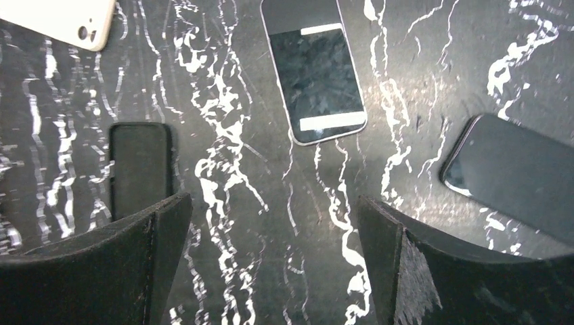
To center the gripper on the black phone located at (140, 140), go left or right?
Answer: left
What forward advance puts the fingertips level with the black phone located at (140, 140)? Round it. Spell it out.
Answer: fifteen centimetres
